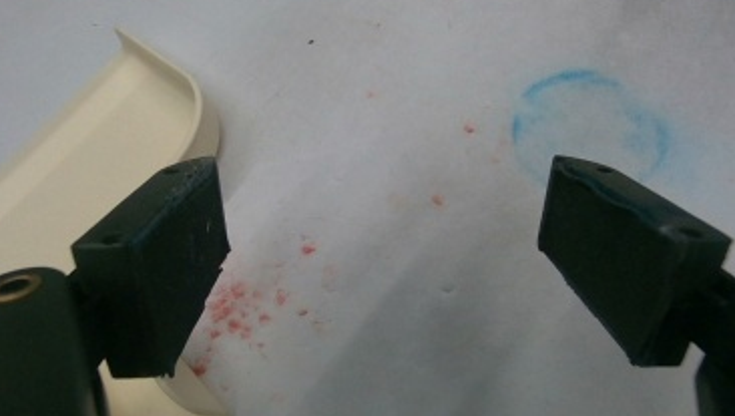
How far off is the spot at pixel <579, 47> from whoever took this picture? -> Around 15.7cm
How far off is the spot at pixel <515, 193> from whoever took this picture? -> Around 13.9cm
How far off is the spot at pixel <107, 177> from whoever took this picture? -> Around 18.3cm
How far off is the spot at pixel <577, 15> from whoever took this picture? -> Around 16.3cm
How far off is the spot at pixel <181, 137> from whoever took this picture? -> Around 18.2cm
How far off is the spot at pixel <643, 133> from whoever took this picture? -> Around 13.7cm
